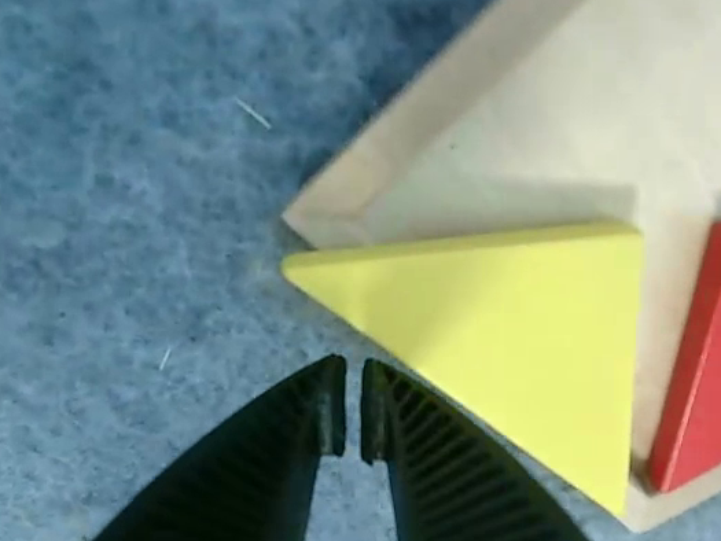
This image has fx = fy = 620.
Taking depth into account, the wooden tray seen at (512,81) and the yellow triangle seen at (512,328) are 5 cm apart.
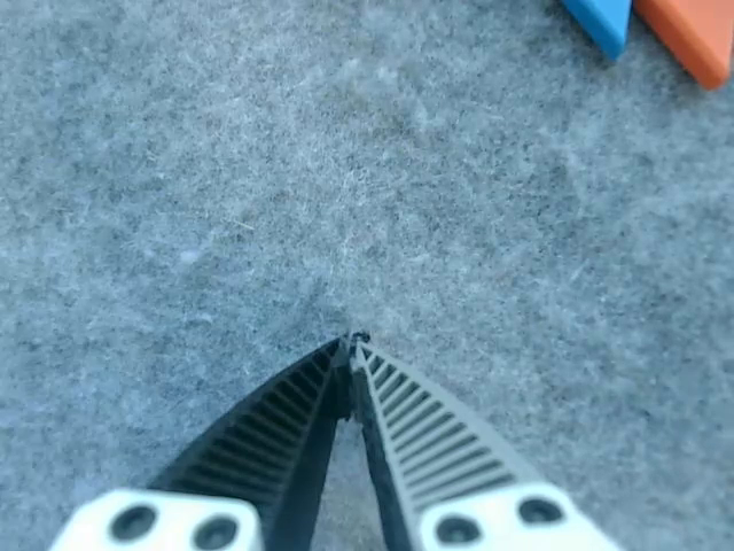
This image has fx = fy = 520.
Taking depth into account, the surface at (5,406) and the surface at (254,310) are 7 cm apart.
